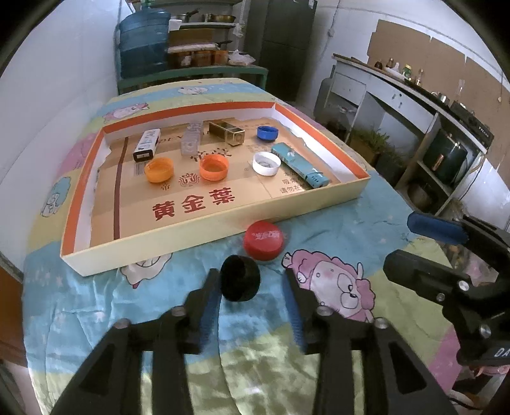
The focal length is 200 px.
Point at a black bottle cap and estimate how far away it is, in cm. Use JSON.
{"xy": [241, 282], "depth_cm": 12.2}
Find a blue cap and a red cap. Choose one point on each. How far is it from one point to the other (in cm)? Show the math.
Blue cap: at (267, 133), depth ≈ 24.4 cm
Red cap: at (264, 240), depth ≈ 14.3 cm
Difference in the image plane ≈ 13.4 cm
Depth difference = 24.4 − 14.3 = 10.1 cm
Distance = √(difference in the image plane² + depth difference²) = √(13.4² + 10.1²) = 16.8 cm
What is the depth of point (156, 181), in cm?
17.3
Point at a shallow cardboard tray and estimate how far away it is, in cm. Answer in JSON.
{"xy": [223, 220], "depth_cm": 13.5}
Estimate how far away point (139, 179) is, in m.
0.178
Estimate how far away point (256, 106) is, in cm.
29.8
